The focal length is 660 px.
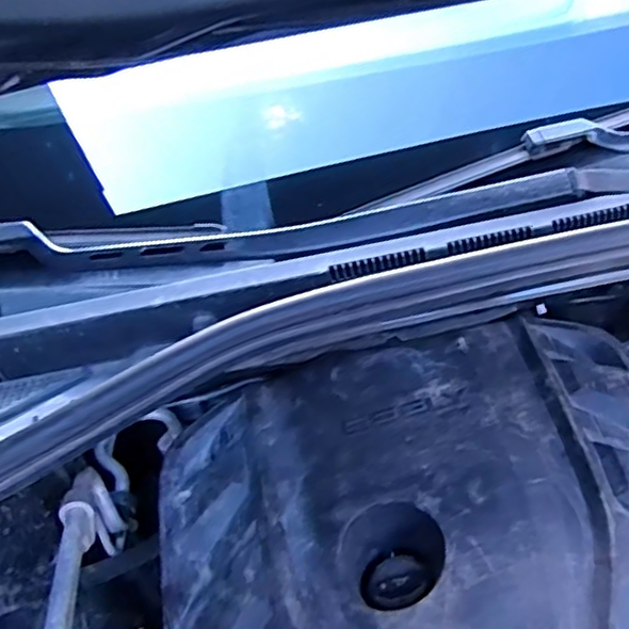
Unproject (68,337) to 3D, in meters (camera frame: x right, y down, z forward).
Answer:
(-0.211, 0.023, 0.633)

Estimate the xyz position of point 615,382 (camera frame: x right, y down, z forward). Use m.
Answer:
(0.309, 0.070, 0.638)

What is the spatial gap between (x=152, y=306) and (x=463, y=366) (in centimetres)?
30.6

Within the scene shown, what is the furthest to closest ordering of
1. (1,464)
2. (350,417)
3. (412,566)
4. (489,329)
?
1. (489,329)
2. (350,417)
3. (412,566)
4. (1,464)

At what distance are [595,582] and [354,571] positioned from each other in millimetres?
205

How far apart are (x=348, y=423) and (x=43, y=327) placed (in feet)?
0.93

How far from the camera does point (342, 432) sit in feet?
2.13

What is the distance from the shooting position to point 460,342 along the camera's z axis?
0.70m

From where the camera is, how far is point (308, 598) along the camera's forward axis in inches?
21.57

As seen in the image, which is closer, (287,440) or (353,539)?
(353,539)

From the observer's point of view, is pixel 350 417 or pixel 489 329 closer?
pixel 350 417

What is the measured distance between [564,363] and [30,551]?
1.892ft

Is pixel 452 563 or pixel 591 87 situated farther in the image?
pixel 591 87

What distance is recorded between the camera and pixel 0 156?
93.7 centimetres

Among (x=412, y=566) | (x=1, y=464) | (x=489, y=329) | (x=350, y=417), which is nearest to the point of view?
(x=1, y=464)

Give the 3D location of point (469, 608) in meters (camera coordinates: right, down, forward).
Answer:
(0.125, 0.237, 0.509)

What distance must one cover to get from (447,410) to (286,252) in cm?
22.0

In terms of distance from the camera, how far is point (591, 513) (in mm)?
553

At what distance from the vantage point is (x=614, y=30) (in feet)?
2.44

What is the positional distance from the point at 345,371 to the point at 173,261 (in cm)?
20.4

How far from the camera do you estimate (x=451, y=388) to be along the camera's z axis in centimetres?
65.6

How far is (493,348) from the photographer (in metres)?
0.71

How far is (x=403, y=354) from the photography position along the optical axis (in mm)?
712
